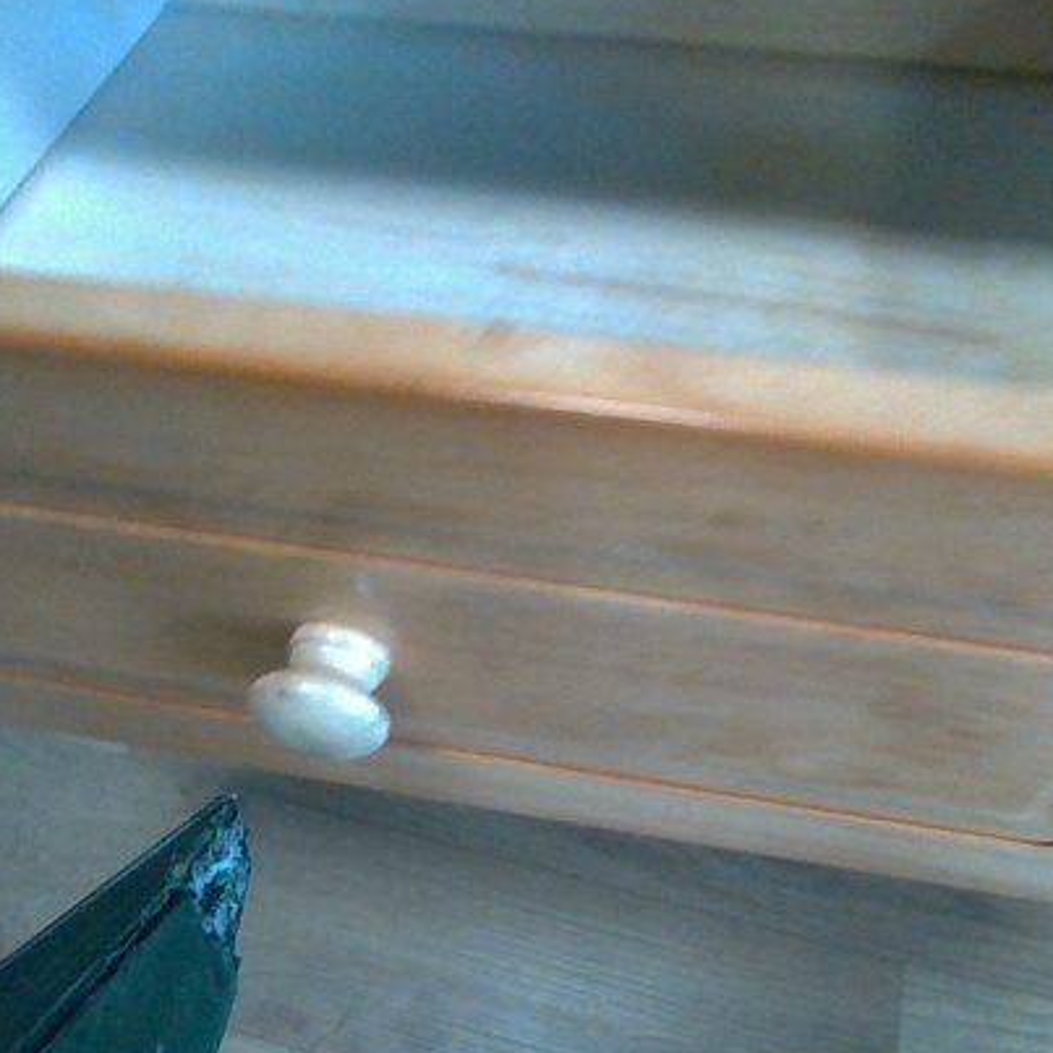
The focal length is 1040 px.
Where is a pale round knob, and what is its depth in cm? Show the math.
Location: (312, 706)
Edge pixels: (317, 756), (322, 623)
Span in the image = sqrt((322 - 317)^2 + (756 - 623)^2) = 133 px
Real span: about 2.3 cm
Depth = focal length * real span / span in the image = 1040 * 2.3 / 133 = 18.0 cm
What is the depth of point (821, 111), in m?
0.349
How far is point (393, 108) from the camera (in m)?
0.355
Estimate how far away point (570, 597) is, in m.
0.165
